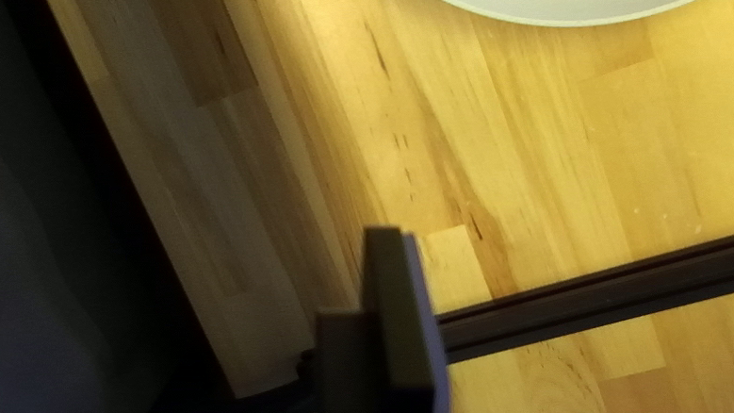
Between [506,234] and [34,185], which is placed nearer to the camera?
[506,234]

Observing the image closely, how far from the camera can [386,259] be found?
0.430ft

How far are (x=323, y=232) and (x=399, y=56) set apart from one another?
98 mm

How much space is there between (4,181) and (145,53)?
0.432ft

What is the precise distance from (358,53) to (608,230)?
14.6 centimetres

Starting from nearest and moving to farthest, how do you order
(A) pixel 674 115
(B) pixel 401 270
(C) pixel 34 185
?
1. (B) pixel 401 270
2. (A) pixel 674 115
3. (C) pixel 34 185

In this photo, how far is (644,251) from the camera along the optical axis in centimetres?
49.6

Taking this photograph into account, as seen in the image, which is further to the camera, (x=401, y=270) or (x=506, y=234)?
(x=506, y=234)

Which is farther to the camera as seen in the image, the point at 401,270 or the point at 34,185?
the point at 34,185

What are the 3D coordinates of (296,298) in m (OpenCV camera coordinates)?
(-0.038, 0.049, 0.528)

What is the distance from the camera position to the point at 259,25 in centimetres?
48.0

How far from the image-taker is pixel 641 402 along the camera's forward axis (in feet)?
1.717

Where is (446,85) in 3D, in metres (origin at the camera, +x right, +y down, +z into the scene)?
(0.036, -0.056, 0.479)

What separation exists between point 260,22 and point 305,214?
9.8cm

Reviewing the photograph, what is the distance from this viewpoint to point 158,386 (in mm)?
619

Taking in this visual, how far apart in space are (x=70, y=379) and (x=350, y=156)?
0.203m

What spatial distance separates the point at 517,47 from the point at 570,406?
190 millimetres

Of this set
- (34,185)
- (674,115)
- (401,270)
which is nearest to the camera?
(401,270)

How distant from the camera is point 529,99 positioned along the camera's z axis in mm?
477

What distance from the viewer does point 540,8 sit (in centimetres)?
45.3

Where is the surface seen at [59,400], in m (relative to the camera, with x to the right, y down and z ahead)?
(-0.166, 0.105, 0.528)

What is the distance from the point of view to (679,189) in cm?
48.3

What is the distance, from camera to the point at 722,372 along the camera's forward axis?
20.15 inches
